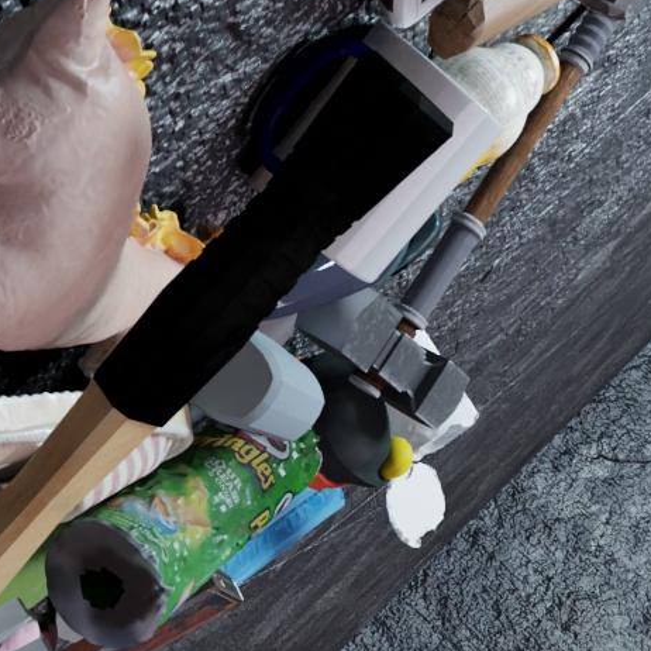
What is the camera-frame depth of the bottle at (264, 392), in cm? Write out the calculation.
Edges: (279, 344), (207, 418)
Actual size across the line of sight ≈ 5.6 cm
Size in pixels = √((279 - 207)² + (418 - 344)²) = 103 px
Focal length ≈ 1290 px
Distance from the camera = focal length · actual size / size in pixels = 1290 · 5.6 / 103 = 70.1 cm
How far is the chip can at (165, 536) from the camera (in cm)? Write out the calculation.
Edges: (86, 641), (310, 430)
Actual size across the line of sight ≈ 17.6 cm
Size in pixels = √((310 - 86)² + (641 - 430)²) = 308 px
Distance from the camera = focal length · actual size / size in pixels = 1290 · 17.6 / 308 = 73.7 cm
